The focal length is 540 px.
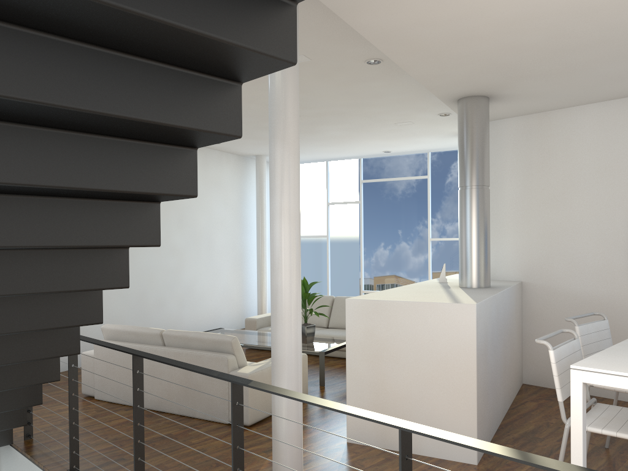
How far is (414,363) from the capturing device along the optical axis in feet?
9.82

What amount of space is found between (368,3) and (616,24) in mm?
1239

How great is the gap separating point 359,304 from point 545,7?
1.75m

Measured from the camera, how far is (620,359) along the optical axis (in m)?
2.01

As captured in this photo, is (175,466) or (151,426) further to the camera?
(151,426)

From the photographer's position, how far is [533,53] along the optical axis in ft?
9.80

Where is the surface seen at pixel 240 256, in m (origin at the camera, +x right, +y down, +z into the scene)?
(-1.02, 0.10, 7.54)

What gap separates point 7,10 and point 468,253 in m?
3.27

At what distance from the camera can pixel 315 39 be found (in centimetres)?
329

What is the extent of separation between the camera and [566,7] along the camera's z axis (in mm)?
2398

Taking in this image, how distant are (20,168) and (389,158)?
21.8 feet

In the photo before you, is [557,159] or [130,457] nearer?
[130,457]

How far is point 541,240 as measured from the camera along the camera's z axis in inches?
171

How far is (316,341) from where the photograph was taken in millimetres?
4931

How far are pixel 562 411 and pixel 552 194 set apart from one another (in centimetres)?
256

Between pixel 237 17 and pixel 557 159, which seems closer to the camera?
pixel 237 17

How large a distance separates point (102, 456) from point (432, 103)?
377 centimetres

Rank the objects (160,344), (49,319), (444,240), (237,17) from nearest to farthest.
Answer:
(237,17) < (49,319) < (160,344) < (444,240)

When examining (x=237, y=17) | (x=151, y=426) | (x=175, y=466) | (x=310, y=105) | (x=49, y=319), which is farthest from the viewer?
(x=310, y=105)

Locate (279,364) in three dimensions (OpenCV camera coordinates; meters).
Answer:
(-0.16, 0.54, 2.57)

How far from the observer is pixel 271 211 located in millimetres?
2588

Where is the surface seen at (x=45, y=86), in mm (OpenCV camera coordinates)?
(-622, -378, 1257)

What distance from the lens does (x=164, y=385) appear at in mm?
3786
